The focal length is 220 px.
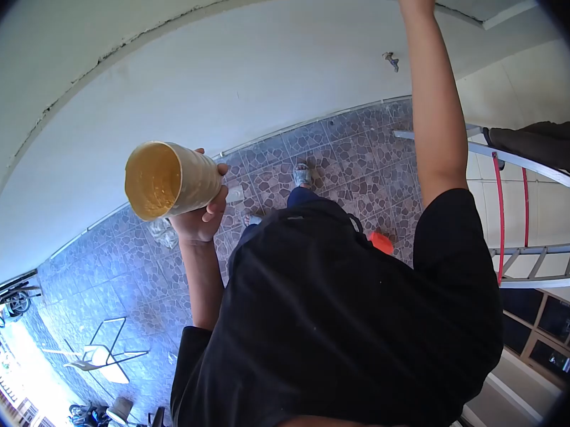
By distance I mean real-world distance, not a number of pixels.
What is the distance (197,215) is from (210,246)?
0.236 ft

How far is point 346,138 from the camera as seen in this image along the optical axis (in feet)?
4.65

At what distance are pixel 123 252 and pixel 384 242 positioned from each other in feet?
6.62

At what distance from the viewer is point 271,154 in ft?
4.56

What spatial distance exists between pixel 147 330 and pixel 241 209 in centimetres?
139.3

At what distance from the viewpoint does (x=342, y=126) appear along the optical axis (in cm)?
141.5

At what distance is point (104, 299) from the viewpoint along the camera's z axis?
1379 millimetres

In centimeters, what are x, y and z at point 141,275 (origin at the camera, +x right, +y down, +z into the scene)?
(-112.1, 48.6, 140.1)

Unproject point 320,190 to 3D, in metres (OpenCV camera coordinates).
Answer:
(0.235, -0.152, 1.446)

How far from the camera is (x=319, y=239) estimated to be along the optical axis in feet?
1.04

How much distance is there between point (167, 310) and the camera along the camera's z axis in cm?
143.5

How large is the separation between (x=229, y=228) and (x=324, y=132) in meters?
0.92

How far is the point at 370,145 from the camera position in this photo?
1.45 m

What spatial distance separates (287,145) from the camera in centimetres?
139.0

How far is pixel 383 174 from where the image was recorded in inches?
57.69

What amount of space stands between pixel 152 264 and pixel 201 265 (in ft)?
4.50

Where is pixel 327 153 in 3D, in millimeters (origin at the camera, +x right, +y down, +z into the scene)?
(288, -400, 1419)
